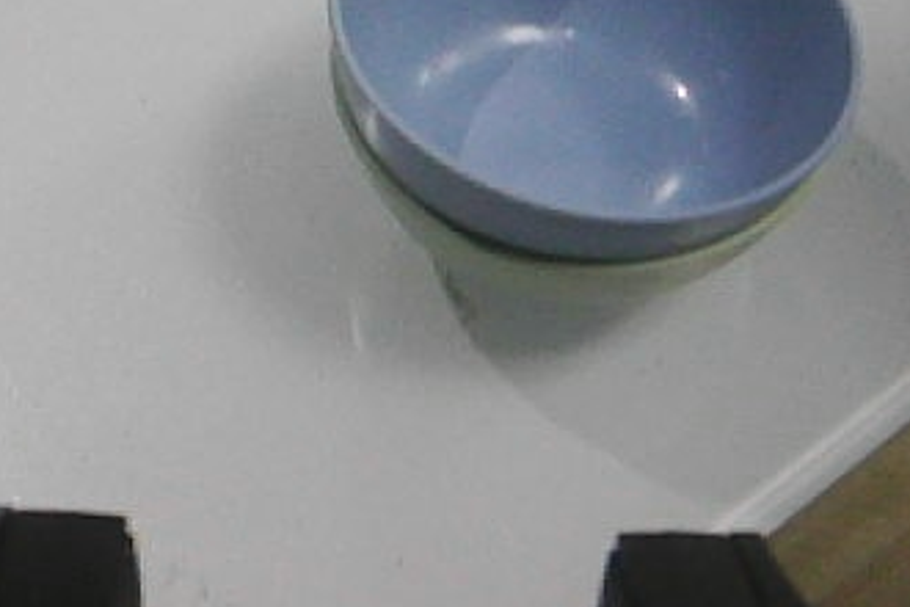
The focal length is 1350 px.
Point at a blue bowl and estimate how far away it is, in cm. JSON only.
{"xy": [597, 62], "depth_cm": 39.4}
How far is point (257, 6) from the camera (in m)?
0.430
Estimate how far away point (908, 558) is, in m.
1.071
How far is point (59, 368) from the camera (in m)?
0.370
